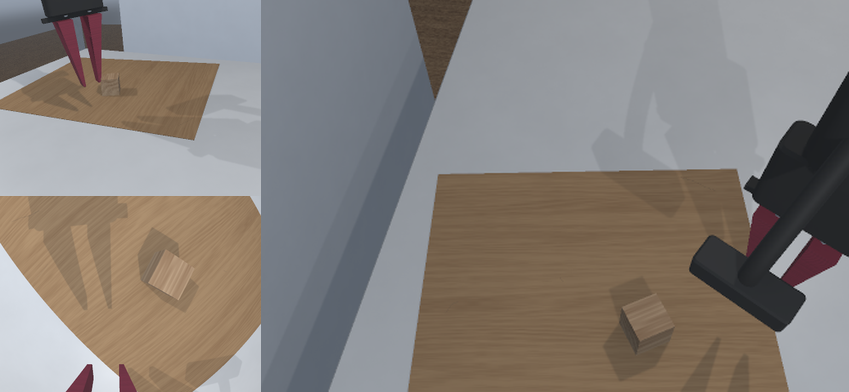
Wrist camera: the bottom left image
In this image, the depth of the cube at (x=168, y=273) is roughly 5.5 inches.
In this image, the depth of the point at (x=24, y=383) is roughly 6.9 inches.
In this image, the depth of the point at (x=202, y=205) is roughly 6.6 inches.
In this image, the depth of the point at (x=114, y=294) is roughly 6.7 inches.
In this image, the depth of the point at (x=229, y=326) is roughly 7.9 inches.
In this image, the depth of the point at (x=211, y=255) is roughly 7.1 inches.
